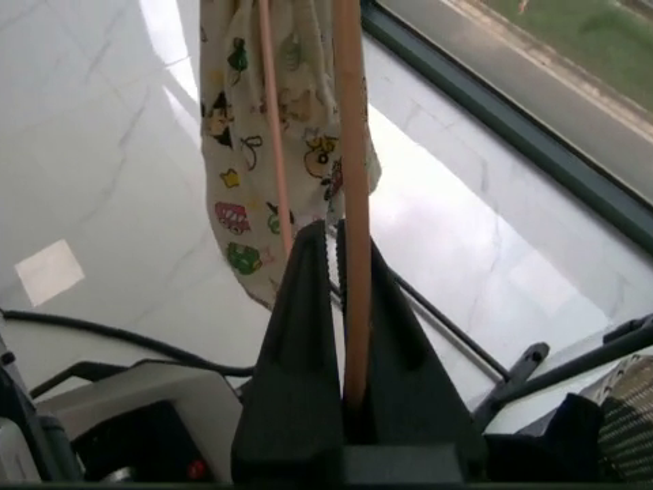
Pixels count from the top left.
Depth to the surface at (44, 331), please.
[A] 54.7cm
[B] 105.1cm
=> [B] 105.1cm
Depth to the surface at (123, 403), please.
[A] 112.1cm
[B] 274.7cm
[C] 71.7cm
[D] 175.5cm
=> [C] 71.7cm
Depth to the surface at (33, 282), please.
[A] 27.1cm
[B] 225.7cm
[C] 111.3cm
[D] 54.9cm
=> [C] 111.3cm
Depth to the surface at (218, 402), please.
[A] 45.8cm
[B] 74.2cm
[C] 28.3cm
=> [B] 74.2cm
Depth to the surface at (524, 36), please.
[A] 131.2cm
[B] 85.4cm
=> [A] 131.2cm
